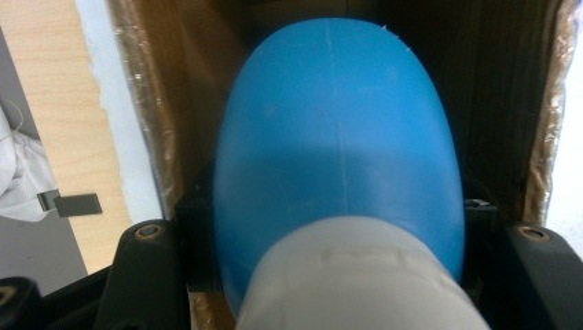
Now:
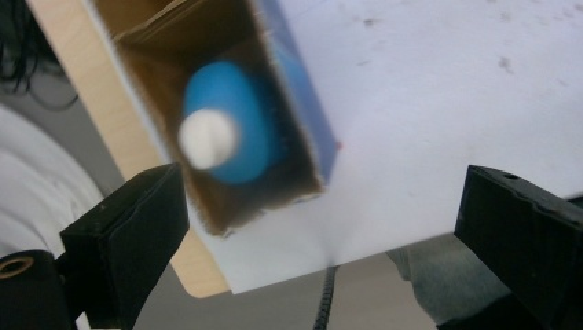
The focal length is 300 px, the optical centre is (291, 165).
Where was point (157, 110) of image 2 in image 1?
[165, 105]
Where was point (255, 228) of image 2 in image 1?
hidden
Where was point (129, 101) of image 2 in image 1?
[78, 23]
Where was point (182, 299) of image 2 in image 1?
hidden
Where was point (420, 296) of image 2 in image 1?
out of view
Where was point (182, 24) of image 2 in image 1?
out of view
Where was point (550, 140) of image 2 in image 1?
out of view
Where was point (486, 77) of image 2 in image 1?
out of view
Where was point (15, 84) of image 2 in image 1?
out of view
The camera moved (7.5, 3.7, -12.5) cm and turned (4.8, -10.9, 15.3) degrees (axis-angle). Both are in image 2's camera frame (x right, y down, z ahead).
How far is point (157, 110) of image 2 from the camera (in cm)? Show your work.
In image 1: (165, 105)
Lens distortion: small
Corrected for the turn = (165, 105) rotated by (-4.8, 10.9, -15.3) degrees = (221, 159)
Shift in x = 221 - 157 = 64 px
Pixels from centre = 221 - 291 = -70 px
Depth = (focal length × move right - pixels from centre × move ahead) / shift = (300 × 7.5 - (-70) × (-12.5)) / 64 = (2250 - 875) / 64 = 1375 / 64 = 21.5 cm
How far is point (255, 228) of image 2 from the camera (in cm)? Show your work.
In image 1: hidden, so can't triangulate
Estimated depth ≈ 39.6 cm
